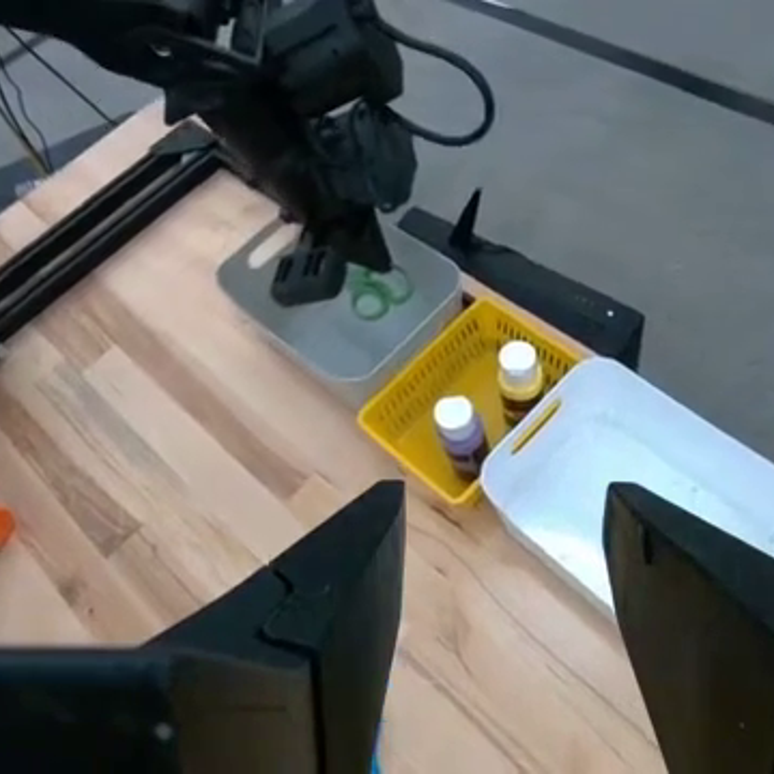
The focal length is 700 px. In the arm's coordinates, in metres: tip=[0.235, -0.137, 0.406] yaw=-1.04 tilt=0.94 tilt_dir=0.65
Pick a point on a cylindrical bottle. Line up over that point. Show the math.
Cylindrical bottle: at (456, 418)
Spot straight below the gripper: (553, 754)
Offset right in the image ≈ -0.049 m
Offset up in the image ≈ 0.198 m
Image right, in the arm's axes = (cos(yaw), sin(yaw)) = (cos(-1.04), sin(-1.04)) = (0.506, -0.862)
Image up, in the arm's axes = (-sin(yaw), cos(yaw)) = (0.862, 0.506)
Move = offset right × image right + offset up × image up = -0.049 × (0.506, -0.862) + 0.198 × (0.862, 0.506) = (0.146, 0.142) m
New position = tip + move = (0.235, -0.137) + (0.146, 0.142) = (0.381, 0.005) m
Distance to move = √(0.146² + 0.142²) = 0.204 m
Lined up before the move (within 0.02 m)? 0.204 ≥ 0.02, so no
